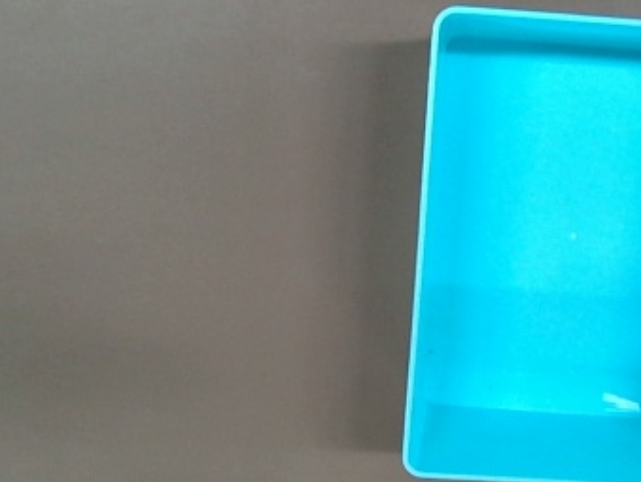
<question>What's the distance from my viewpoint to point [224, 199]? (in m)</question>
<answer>0.586 m</answer>
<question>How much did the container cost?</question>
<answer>I can't tell from the photo.</answer>
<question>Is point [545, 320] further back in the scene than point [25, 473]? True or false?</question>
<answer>False</answer>
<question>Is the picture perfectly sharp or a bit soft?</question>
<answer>A bit soft.</answer>
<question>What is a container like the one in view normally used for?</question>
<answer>It's normally used for storing or carrying small items.</answer>
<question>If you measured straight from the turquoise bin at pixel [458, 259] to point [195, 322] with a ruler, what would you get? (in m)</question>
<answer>0.218 m</answer>
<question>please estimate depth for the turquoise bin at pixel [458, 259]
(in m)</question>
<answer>0.570 m</answer>
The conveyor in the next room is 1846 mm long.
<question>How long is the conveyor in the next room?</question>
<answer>1846 mm.</answer>
